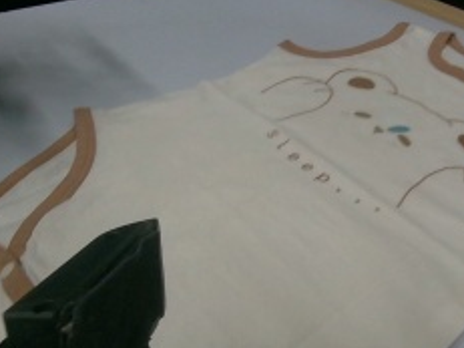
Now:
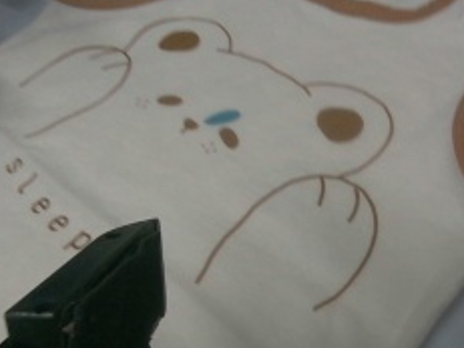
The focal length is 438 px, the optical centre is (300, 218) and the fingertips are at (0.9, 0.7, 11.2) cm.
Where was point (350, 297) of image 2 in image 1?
out of view
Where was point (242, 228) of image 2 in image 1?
[419, 185]
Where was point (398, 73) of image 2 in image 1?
out of view
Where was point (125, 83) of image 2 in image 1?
[330, 101]
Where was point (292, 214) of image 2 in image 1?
[449, 183]
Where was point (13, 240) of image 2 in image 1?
[282, 171]
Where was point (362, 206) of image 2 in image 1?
out of view
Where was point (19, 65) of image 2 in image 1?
[259, 80]
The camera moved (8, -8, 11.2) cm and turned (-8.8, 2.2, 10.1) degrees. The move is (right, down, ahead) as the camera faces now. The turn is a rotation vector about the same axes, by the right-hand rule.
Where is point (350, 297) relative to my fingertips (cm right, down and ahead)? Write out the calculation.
Match in image 1: out of view, so can't triangulate
Depth ~ 14.6 cm
Right of the camera = (x - centre x) * depth / focal length = (350 - 300) * 14.6 / 438 = 1.7 cm
Down from the camera = (y - centre y) * depth / focal length = (297 - 218) * 14.6 / 438 = 2.6 cm
From the fingertips = (right, down, depth) - fingertips = (1.7, 2.6, 14.6) - (0.9, 0.7, 11.2) = (0.8, 1.9, 3.4) cm
Between the fingers? no
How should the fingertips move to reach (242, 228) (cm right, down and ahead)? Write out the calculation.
Match in image 1: (419, 185)
Lens distortion: small
Without the rotation = (419, 185) rotated by (8.8, -2.2, -10.1) degrees = (390, 97)
Disparity in x = 390 - 242 = 148 px
Pixels from centre = 390 - 300 = 90 px
Depth = (focal length * move right - pixels from centre * move ahead) / disparity = (438 * 8 - 90 * 11.2) / 148 = (3504 - 1008) / 148 = 2496 / 148 = 16.9 cm
Right of the camera = (x - centre x) * depth / focal length = (242 - 300) * 16.9 / 438 = -2.2 cm
Down from the camera = (y - centre y) * depth / focal length = (228 - 218) * 16.9 / 438 = 0.4 cm
From the fingertips = (right, down, depth) - fingertips = (-2.2, 0.4, 16.9) - (0.9, 0.7, 11.2) = (-3.1, -0.3, 5.7) cm
Between the fingers? no
